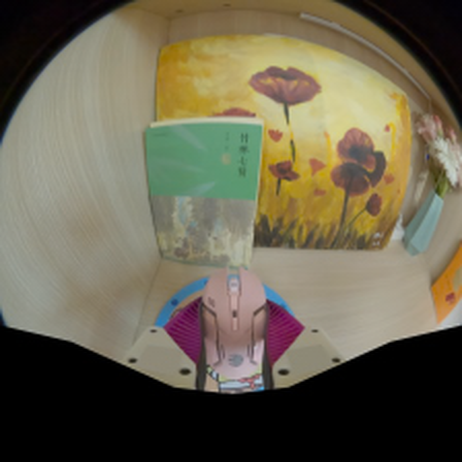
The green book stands two hundred thirty-one millimetres high.
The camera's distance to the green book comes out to two hundred thirty-eight millimetres.
